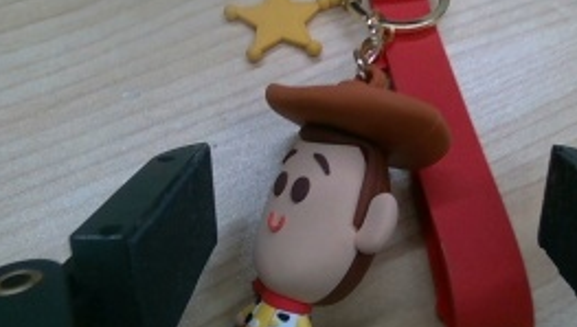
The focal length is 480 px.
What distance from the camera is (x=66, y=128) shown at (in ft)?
0.413

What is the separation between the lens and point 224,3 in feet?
0.459

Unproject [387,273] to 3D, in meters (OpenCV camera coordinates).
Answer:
(0.023, 0.025, 0.107)

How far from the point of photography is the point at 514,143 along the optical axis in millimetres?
118

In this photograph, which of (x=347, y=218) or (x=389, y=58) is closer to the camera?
(x=347, y=218)

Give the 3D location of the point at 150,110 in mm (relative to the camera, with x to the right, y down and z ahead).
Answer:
(-36, -14, 127)

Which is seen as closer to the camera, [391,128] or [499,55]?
[391,128]

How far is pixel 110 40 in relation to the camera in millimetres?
136

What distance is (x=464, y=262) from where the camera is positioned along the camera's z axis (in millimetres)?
96

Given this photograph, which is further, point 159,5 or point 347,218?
point 159,5

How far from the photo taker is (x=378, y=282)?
107 millimetres

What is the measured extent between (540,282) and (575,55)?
0.067m

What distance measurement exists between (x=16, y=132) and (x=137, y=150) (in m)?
0.032

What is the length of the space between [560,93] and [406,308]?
0.073 metres

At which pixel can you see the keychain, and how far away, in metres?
(341, 213), 0.089 metres

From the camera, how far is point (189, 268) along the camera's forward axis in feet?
0.273

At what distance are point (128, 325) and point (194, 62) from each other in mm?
82

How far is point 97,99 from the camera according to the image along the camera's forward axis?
129mm

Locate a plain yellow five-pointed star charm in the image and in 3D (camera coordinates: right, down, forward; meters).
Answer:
(277,18), at (-0.003, -0.041, 0.134)
